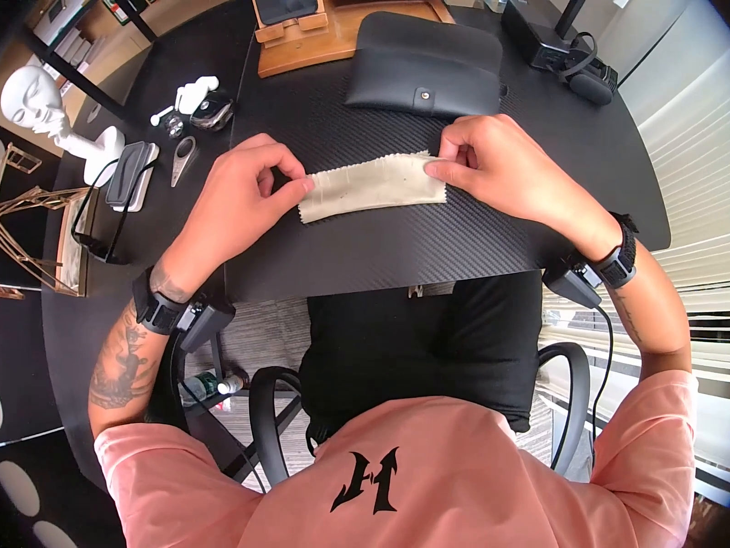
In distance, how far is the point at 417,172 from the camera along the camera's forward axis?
24.6 centimetres

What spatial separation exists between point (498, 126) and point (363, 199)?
0.439ft

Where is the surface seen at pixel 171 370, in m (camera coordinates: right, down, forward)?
(-0.230, 0.115, 0.261)

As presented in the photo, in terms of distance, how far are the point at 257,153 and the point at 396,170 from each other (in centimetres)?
12.6

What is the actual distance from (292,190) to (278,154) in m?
0.035

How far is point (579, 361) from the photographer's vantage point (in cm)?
36.9

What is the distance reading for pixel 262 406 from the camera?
1.308 ft

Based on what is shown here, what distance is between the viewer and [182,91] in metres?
0.286

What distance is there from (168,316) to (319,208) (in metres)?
0.167

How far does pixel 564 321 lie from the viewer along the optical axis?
95.4cm

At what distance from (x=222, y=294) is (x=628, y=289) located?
0.394 metres

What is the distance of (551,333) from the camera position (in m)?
0.871

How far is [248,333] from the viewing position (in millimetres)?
1052

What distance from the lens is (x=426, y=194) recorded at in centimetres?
24.3

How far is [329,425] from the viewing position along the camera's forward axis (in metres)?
0.467

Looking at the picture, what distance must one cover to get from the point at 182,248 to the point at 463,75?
315 millimetres

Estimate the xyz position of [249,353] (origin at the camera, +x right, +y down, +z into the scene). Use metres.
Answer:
(-0.470, 0.321, 1.042)

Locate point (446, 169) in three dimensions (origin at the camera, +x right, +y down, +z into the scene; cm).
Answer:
(6.9, -8.9, 22.1)
